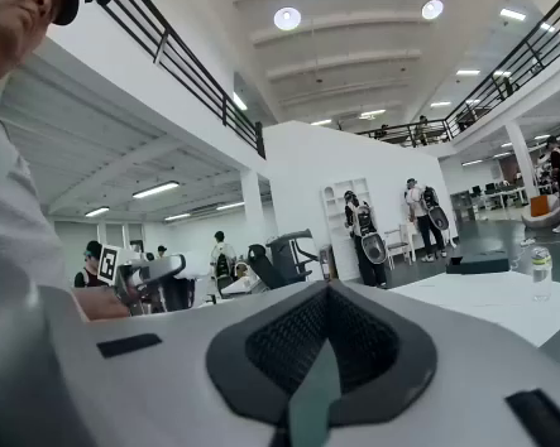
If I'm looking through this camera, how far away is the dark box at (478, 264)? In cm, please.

That's 59.7 cm.

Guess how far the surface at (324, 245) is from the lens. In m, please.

3.801 m, roughly.

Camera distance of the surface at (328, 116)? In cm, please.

It's 746.6 cm away.

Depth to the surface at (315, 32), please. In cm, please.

It's about 361.5 cm away.

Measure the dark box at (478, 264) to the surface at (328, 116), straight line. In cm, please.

Roughly 856.8 cm.

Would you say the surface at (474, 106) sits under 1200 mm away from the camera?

Nope

